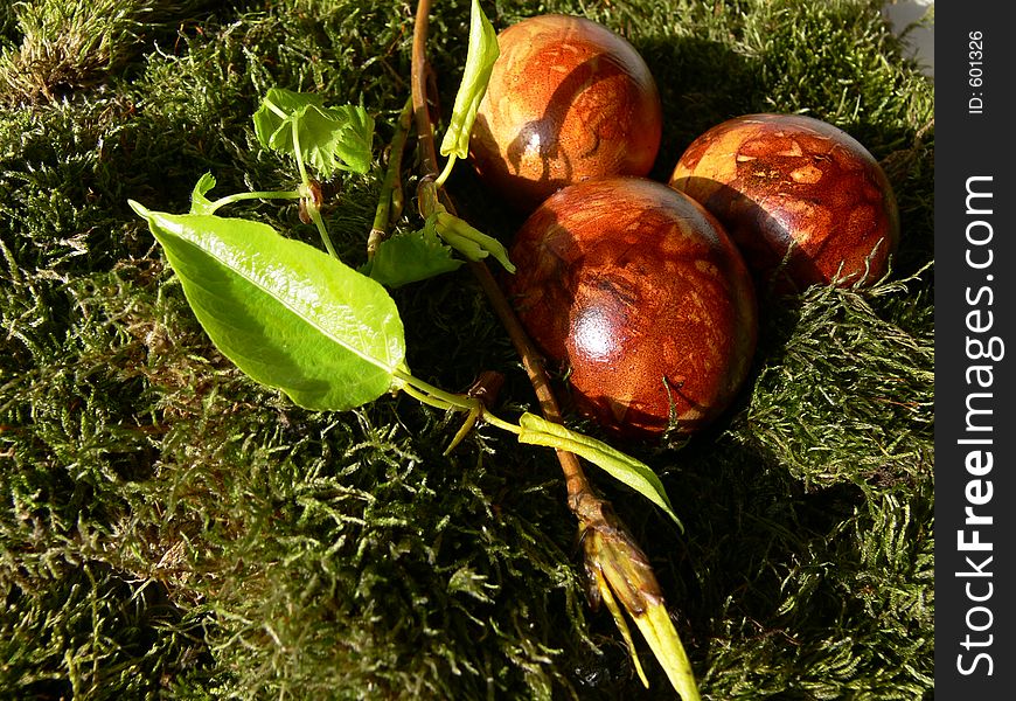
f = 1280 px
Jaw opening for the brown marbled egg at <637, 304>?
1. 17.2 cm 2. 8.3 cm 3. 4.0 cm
3.

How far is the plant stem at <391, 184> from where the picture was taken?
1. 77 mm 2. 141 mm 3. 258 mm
3.

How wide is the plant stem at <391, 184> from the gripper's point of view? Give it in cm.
0.4 cm

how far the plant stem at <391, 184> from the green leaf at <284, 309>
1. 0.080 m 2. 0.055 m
2.

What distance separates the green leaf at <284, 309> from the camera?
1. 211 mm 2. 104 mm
1.

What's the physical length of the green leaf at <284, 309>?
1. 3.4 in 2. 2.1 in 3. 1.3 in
2.

